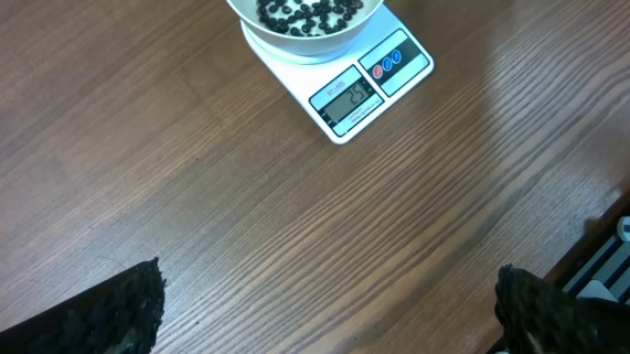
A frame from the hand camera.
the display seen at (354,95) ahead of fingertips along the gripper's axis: 12.4 inches.
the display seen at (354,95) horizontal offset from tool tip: Right 0.7 inches.
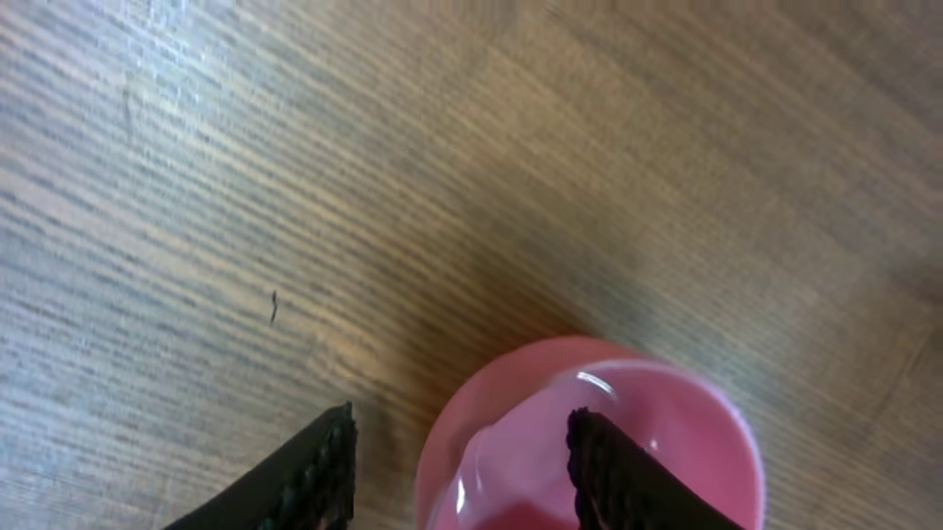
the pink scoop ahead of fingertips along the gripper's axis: 0.4 inches.
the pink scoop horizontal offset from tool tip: Right 0.2 inches.
